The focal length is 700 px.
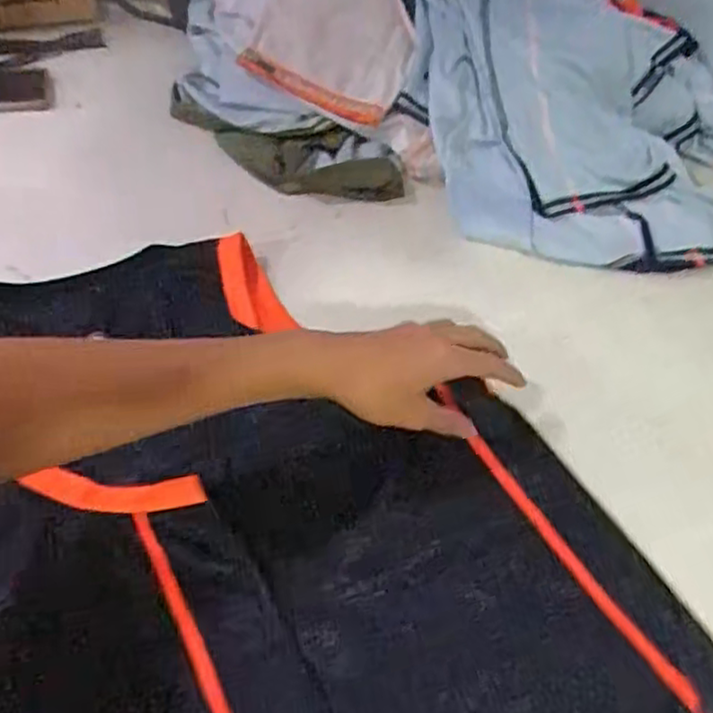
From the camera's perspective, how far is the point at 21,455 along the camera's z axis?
1.146 feet

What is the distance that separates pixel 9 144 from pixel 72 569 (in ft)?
1.713

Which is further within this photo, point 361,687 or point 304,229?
point 304,229

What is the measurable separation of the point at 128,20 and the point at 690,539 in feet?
2.917

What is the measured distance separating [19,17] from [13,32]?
0.020 metres

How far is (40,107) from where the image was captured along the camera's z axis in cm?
75.3

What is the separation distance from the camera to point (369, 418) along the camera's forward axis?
0.446 metres

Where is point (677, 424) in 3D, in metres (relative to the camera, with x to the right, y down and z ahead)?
(0.251, 0.052, 0.548)

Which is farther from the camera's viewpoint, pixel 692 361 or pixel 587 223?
pixel 587 223

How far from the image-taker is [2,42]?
0.855 m

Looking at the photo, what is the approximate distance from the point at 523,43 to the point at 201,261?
1.371ft

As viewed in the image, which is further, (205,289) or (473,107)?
(473,107)

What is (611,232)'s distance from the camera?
2.209ft

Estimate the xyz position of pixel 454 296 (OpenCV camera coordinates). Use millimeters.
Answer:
(86, -53, 611)

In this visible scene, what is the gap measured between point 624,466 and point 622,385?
2.96 inches

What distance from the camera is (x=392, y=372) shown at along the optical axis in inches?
17.16

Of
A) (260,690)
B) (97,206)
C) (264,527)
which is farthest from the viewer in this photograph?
(97,206)

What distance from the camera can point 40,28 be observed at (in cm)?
86.0

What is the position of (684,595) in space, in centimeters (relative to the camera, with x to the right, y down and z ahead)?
(21.0, 15.3, 45.6)

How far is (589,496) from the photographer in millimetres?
503

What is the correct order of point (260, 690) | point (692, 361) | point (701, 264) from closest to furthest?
point (260, 690) → point (692, 361) → point (701, 264)

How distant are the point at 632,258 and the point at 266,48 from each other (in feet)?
1.395

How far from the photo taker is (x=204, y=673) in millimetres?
403
